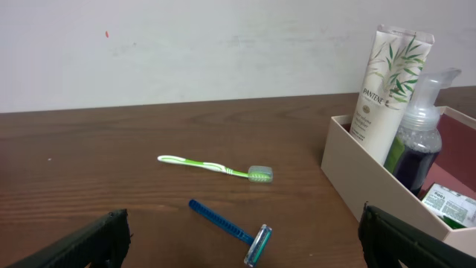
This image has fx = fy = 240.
The white Pantene tube at pixel (402, 45) is roughly 5.2 centimeters across.
In the real world, the longest dimension of the white Pantene tube at pixel (402, 45) is about 12.6 centimeters.
The vector from the blue razor at pixel (256, 242) to the green toothbrush at pixel (260, 173) has a length of 11.3 centimeters.
